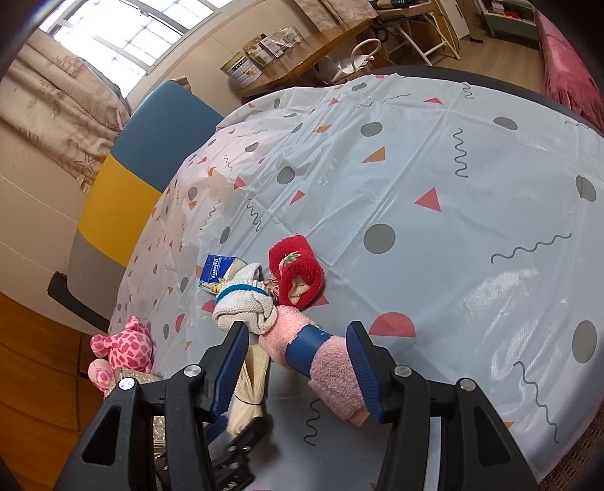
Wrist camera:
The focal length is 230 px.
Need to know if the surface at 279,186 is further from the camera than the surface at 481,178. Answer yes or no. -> Yes.
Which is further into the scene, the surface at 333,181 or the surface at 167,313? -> surface at 167,313
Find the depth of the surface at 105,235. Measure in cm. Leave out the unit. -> 74.0
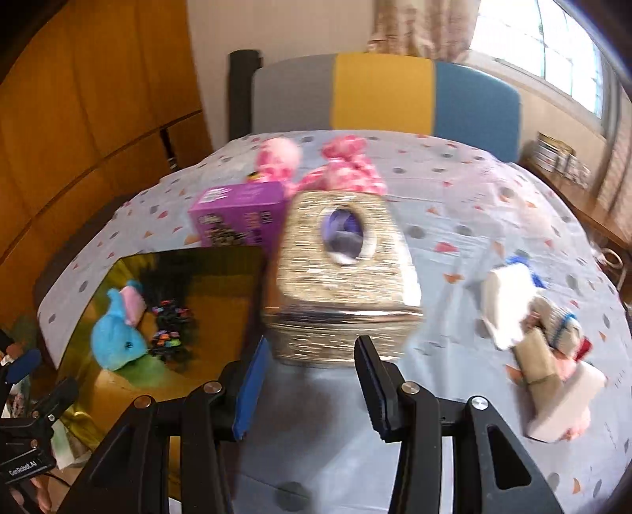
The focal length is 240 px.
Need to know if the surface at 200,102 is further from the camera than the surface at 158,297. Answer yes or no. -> Yes.
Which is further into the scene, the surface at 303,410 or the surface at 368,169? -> surface at 368,169
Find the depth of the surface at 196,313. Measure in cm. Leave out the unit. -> 28.7
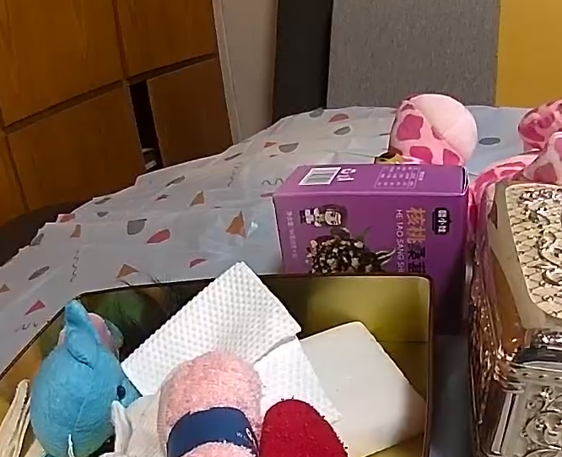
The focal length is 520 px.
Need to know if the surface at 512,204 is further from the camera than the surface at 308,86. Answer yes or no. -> No.
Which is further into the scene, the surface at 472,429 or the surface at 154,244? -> surface at 154,244
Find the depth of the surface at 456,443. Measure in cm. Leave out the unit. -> 24.3
